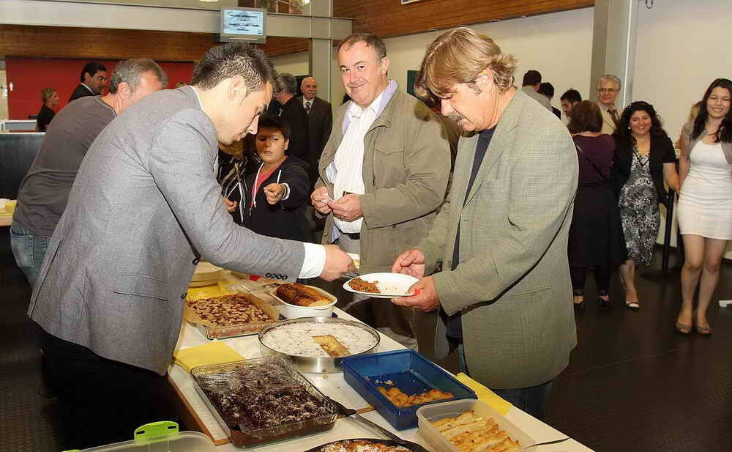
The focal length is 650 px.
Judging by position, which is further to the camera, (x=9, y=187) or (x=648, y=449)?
(x=9, y=187)

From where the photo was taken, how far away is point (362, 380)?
167cm

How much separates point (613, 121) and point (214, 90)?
5034mm

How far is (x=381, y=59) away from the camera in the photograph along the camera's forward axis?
9.38ft

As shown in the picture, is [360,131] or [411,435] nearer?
[411,435]

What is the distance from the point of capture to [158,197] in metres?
1.56

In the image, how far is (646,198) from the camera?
497 cm

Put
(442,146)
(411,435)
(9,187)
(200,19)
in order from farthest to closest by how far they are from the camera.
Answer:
(200,19) > (9,187) > (442,146) > (411,435)

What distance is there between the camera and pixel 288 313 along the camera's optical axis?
2.27 meters

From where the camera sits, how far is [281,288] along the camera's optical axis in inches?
93.3

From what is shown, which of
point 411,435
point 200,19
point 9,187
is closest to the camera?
point 411,435

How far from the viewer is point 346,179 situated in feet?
9.61

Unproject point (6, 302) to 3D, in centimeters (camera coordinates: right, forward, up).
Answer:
(-290, 527, -61)

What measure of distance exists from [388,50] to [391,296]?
9011 millimetres

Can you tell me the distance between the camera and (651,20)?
649cm

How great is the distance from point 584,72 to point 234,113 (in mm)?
6222

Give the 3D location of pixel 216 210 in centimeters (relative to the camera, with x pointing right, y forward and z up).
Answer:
(-35, 155, 4)

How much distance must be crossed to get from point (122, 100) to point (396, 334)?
1662mm

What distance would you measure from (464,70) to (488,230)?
446mm

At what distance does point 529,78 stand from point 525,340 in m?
5.37

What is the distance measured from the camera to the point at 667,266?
6.14 m

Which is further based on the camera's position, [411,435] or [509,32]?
[509,32]

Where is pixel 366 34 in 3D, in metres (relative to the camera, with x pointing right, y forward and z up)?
(0.00, 2.91, 0.85)
